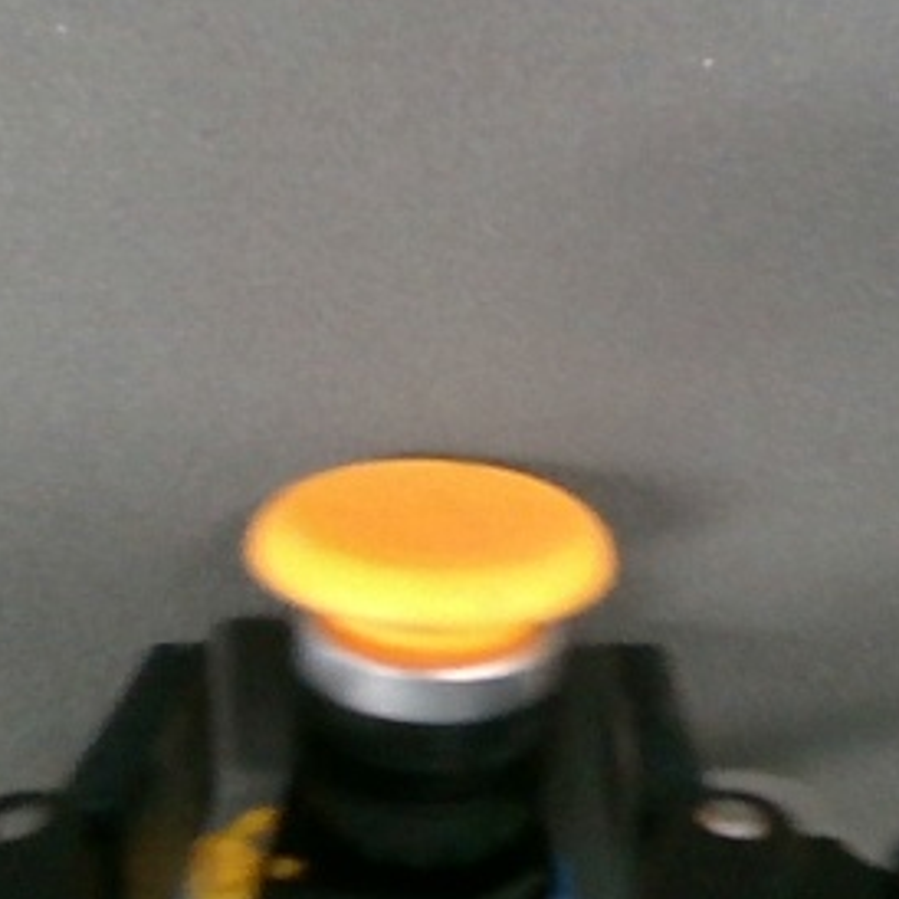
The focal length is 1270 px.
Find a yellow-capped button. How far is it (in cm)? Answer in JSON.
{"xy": [431, 562], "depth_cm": 12.8}
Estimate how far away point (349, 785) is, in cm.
13.3
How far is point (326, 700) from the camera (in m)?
0.13
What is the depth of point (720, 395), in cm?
15.8
